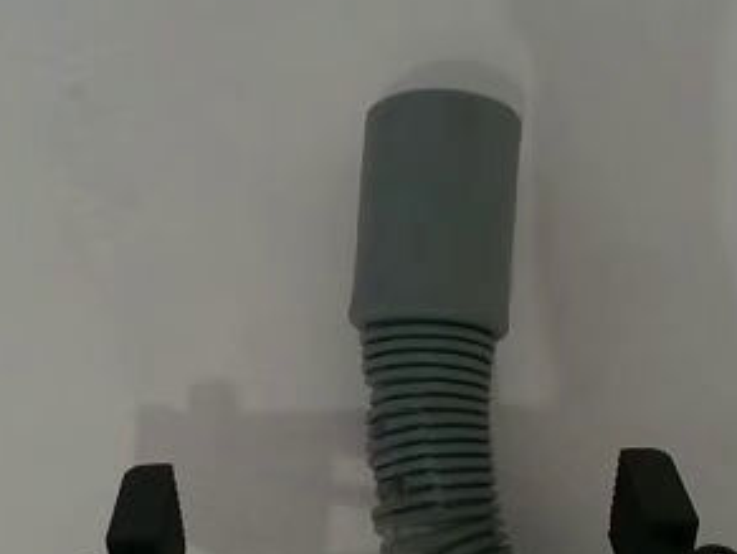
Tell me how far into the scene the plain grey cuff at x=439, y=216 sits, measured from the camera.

approx. 15.4 cm

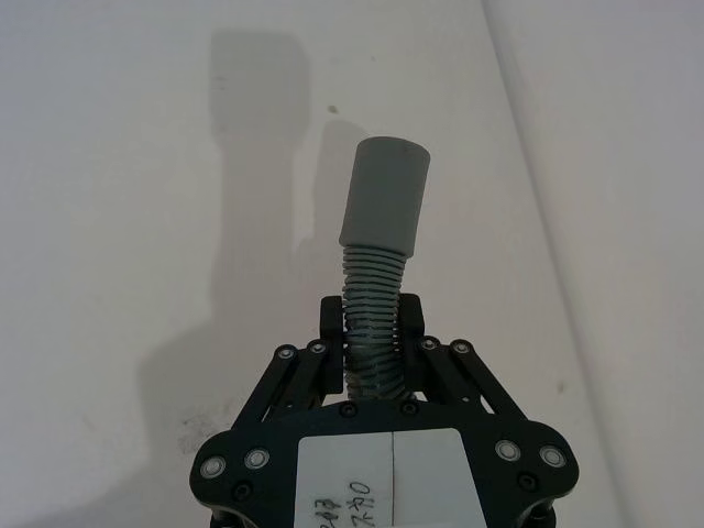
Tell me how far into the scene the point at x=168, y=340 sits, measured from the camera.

approx. 18.7 cm

